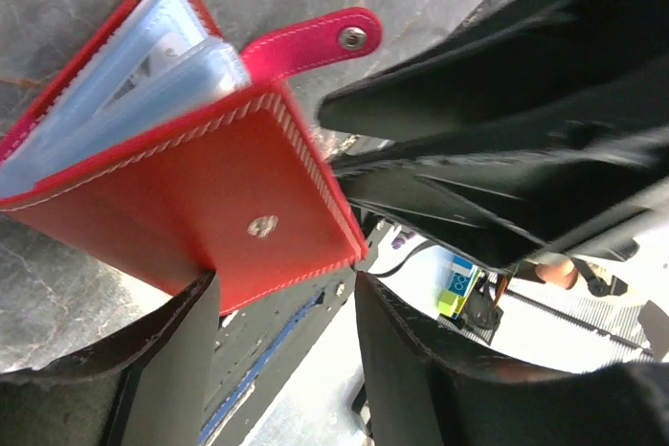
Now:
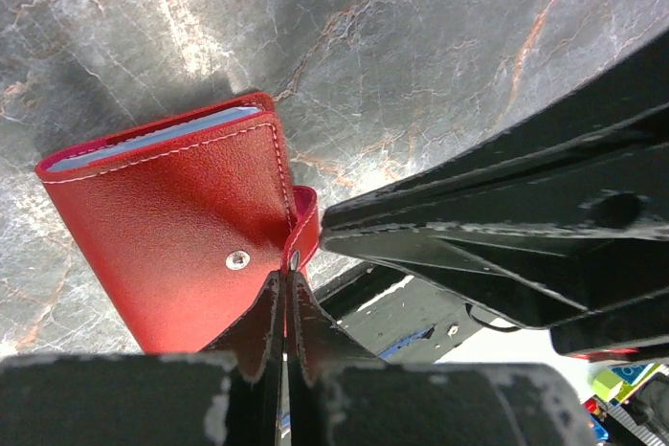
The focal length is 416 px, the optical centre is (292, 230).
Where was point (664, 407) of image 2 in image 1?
[473, 309]
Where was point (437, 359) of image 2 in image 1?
[330, 322]
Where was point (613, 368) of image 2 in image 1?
[449, 288]
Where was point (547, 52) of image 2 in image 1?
out of view
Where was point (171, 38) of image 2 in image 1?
out of view
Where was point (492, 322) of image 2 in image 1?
[367, 272]
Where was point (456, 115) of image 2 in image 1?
hidden
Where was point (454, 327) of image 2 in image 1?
[341, 286]
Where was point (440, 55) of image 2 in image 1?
out of view
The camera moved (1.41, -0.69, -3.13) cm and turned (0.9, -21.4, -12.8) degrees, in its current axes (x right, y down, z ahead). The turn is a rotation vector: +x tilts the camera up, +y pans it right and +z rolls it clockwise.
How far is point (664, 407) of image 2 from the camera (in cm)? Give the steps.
Same point in image 1: (473, 309)
Lens distortion: small
Without the rotation = (473, 309) rotated by (-0.9, 21.4, 12.8) degrees = (673, 409)
Disparity in x = 673 - 664 = 9 px, too small to triangulate
Estimated depth: about 292.2 cm
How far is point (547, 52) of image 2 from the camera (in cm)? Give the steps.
Same point in image 1: out of view, so can't triangulate
Estimated depth: about 20.7 cm
